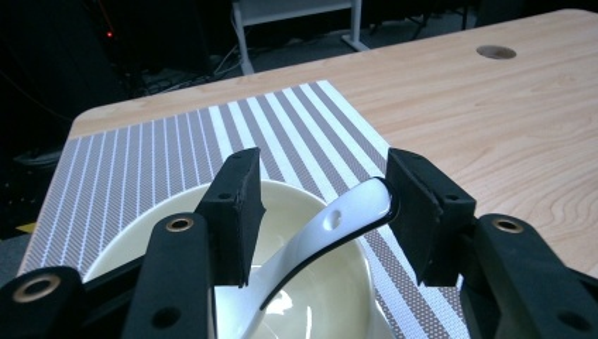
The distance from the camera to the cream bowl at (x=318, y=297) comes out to 169 mm.
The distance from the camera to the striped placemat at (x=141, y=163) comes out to 293 mm.
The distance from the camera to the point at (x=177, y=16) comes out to 1522 mm.
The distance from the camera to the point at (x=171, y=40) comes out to 1649 mm.
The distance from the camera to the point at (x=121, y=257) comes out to 142 mm.
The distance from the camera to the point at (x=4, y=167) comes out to 1106 mm.
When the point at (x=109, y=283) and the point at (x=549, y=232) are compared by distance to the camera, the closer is the point at (x=109, y=283).
